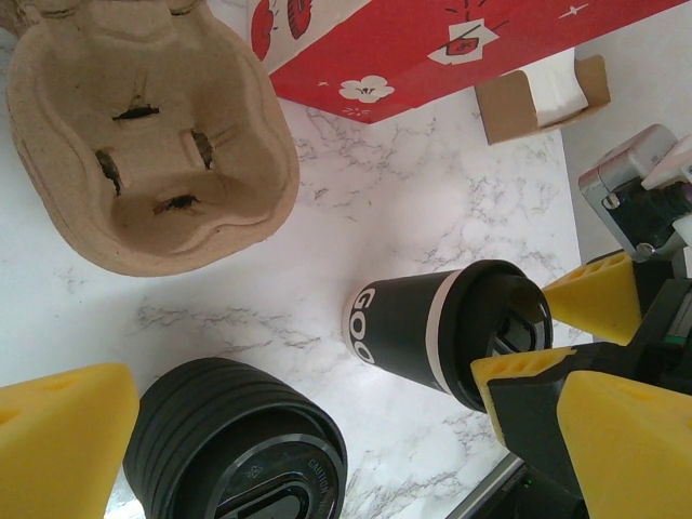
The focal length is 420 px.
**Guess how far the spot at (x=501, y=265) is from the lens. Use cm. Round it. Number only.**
25

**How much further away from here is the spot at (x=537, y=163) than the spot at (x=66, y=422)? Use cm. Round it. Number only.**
45

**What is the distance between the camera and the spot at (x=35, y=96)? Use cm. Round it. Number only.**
14

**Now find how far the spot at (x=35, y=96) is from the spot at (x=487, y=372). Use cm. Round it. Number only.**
21

